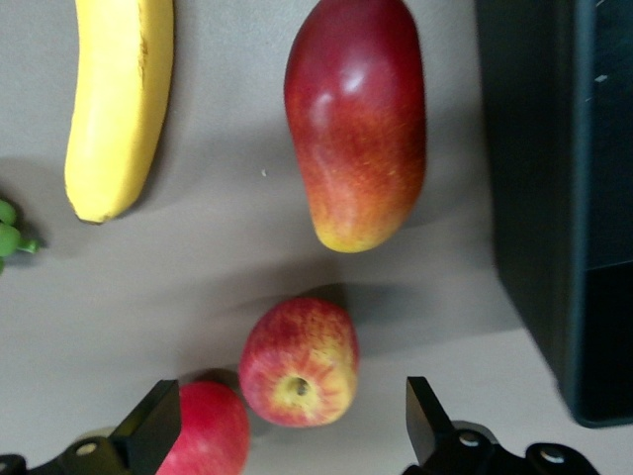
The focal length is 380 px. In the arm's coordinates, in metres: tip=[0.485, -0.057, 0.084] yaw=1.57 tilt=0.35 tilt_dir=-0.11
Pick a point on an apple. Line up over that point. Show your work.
Apple: pixel (299, 363)
Where the gripper would land: (305, 303)
Error right in the picture ≈ -0.002 m
Error up in the picture ≈ -0.016 m
Picture right, in the arm's axes = (cos(yaw), sin(yaw)) = (cos(1.57), sin(1.57)) = (0.001, 1.000)
Picture up, in the arm's axes = (-sin(yaw), cos(yaw)) = (-1.000, 0.001)
Move = error right × picture right + error up × picture up = -0.002 × (0.001, 1.000) + (-0.016) × (-1.000, 0.001) = (0.016, -0.002) m
New position = tip + move = (0.485, -0.057) + (0.016, -0.002) = (0.501, -0.059) m
Distance to move = √(0.016² + (-0.002)²) = 0.016 m
Lined up before moving (within 0.02 m)? 0.016 < 0.02, so yes
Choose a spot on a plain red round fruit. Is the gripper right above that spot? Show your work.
Plain red round fruit: pixel (203, 435)
Where the gripper would land: (305, 303)
Error right in the picture ≈ -0.066 m
Error up in the picture ≈ -0.083 m
Picture right, in the arm's axes = (cos(yaw), sin(yaw)) = (cos(1.57), sin(1.57)) = (0.001, 1.000)
Picture up, in the arm's axes = (-sin(yaw), cos(yaw)) = (-1.000, 0.001)
Move = error right × picture right + error up × picture up = -0.066 × (0.001, 1.000) + (-0.083) × (-1.000, 0.001) = (0.083, -0.066) m
New position = tip + move = (0.485, -0.057) + (0.083, -0.066) = (0.568, -0.123) m
Distance to move = √(0.083² + (-0.066)²) = 0.106 m
Lined up (within 0.02 m)? 0.106 ≥ 0.02, so no
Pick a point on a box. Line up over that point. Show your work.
Box: pixel (564, 198)
Where the gripper would land: (305, 303)
Error right in the picture ≈ 0.095 m
Error up in the picture ≈ 0.083 m
Picture right, in the arm's axes = (cos(yaw), sin(yaw)) = (cos(1.57), sin(1.57)) = (0.001, 1.000)
Picture up, in the arm's axes = (-sin(yaw), cos(yaw)) = (-1.000, 0.001)
Move = error right × picture right + error up × picture up = 0.095 × (0.001, 1.000) + 0.083 × (-1.000, 0.001) = (-0.083, 0.095) m
New position = tip + move = (0.485, -0.057) + (-0.083, 0.095) = (0.402, 0.038) m
Distance to move = √((-0.083)² + 0.095²) = 0.126 m
Lined up before moving (within 0.02 m)? 0.126 ≥ 0.02, so no
